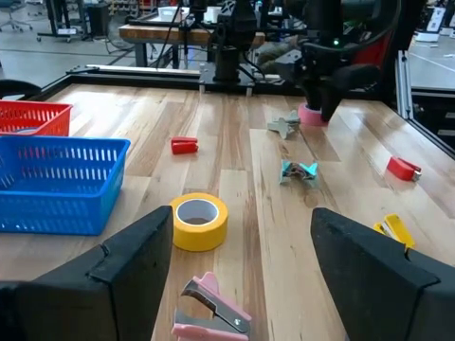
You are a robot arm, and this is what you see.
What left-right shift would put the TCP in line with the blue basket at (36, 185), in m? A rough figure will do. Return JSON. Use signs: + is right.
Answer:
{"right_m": -0.23}
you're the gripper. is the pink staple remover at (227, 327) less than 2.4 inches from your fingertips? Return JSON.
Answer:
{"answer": false}
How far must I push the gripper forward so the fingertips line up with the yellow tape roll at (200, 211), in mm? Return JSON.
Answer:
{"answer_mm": 191}
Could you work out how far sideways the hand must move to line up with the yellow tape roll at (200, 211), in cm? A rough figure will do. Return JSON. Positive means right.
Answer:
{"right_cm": -3}
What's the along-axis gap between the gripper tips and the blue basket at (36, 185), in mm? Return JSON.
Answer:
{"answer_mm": 245}
